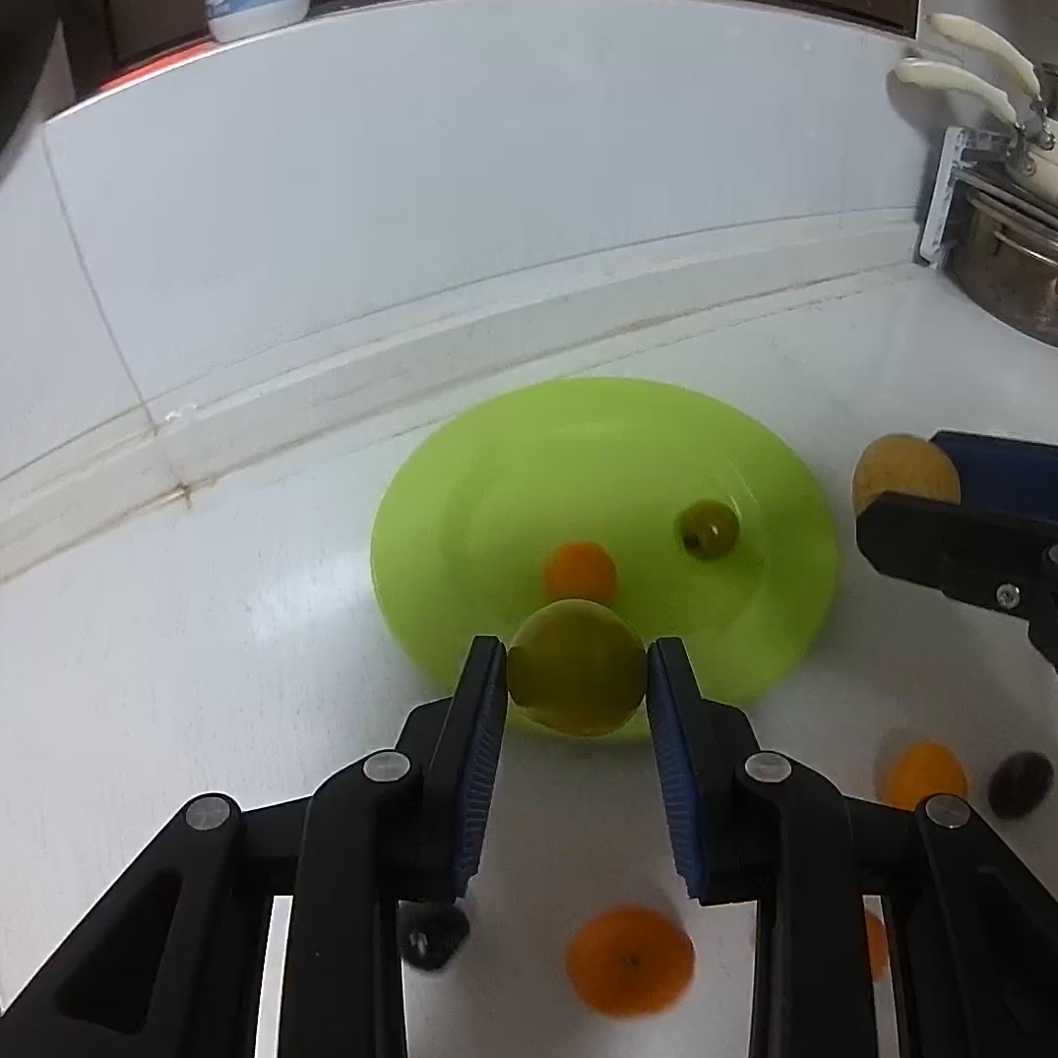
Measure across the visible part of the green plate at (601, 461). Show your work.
Real size ≈ 21.9 cm
Edge pixels: (374, 526), (835, 548)
Apparent size = √((835 − 374)² + (548 − 526)²) = 462 px
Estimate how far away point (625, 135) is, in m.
0.342
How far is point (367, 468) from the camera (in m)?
0.337
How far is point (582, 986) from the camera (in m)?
0.137
